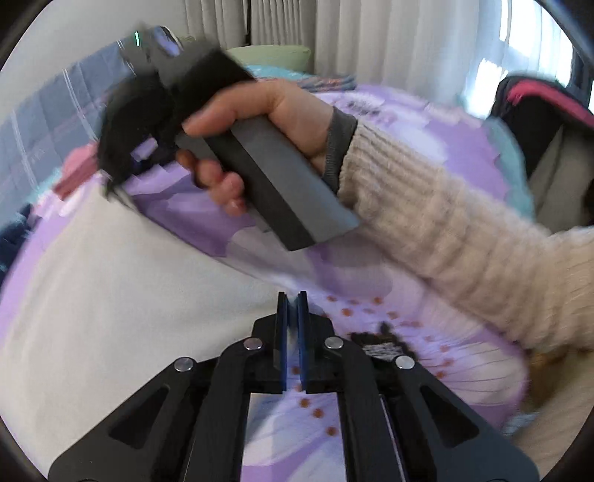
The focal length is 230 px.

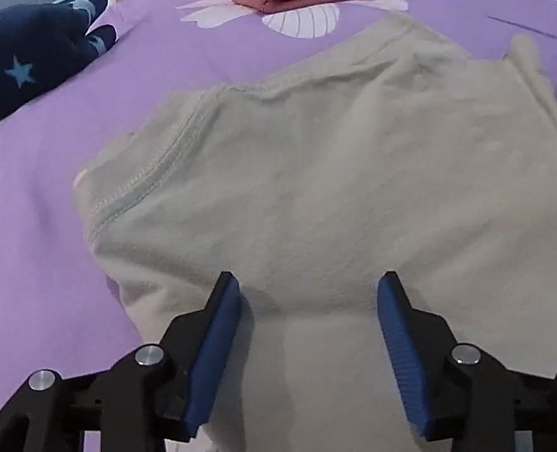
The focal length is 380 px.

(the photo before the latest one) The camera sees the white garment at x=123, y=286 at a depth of 12 centimeters.
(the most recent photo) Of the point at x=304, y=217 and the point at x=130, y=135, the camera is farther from the point at x=130, y=135.
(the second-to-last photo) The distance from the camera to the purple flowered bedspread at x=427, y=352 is 10 centimeters.
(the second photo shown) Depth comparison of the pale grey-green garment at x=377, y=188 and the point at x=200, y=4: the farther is the point at x=200, y=4.
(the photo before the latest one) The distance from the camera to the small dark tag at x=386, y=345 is 10 centimeters.
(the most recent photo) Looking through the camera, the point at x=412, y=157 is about 15 centimeters away.
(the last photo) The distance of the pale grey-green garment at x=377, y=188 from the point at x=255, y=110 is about 7 centimeters.
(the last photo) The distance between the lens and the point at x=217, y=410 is 10 centimeters.
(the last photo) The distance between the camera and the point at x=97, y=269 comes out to 14 centimeters.
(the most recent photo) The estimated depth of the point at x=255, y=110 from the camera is 17 centimeters.
